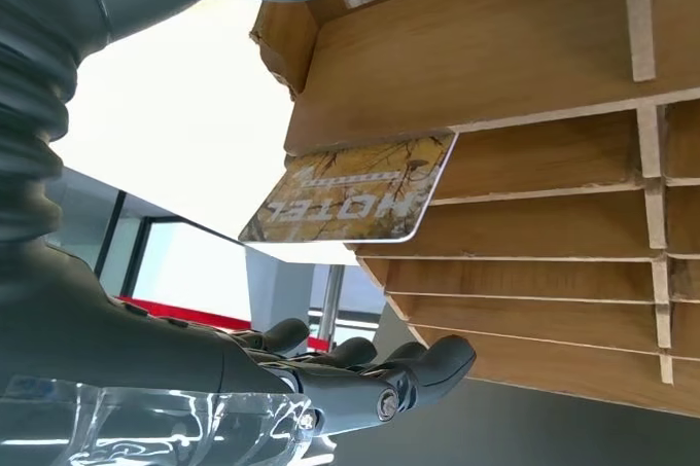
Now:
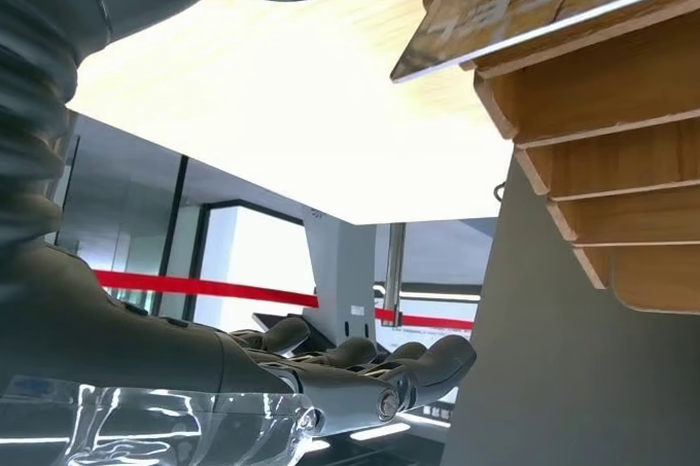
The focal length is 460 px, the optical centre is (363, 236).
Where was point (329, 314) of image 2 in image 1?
hidden
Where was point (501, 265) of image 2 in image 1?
[384, 325]
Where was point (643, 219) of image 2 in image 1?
[451, 313]
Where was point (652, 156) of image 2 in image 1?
[447, 274]
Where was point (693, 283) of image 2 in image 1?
[488, 360]
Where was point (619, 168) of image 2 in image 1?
[428, 278]
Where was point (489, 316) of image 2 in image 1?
hidden
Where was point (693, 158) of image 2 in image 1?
[469, 280]
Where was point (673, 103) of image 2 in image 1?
[443, 250]
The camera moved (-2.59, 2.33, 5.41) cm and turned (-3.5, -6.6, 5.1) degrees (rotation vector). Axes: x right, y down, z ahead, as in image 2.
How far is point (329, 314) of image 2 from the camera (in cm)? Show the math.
In image 1: hidden, so can't triangulate
Depth by eye ≈ 151.4 cm
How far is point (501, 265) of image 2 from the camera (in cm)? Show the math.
In image 1: (384, 325)
Lens distortion: small
With the camera's turn undone = (384, 325) rotated by (3.5, 6.6, -5.1) degrees = (444, 293)
Shift in x = 444 − 501 = -57 px
Pixels from centre = 444 − 363 = 81 px
Depth = (focal length × move right − pixels from centre × move ahead) / shift = (460 × (-2.59) − 81 × 5.41) / (-57) = (-1191.4 − 438.21) / (-57) = -1629.61 / (-57) = 28.6 cm
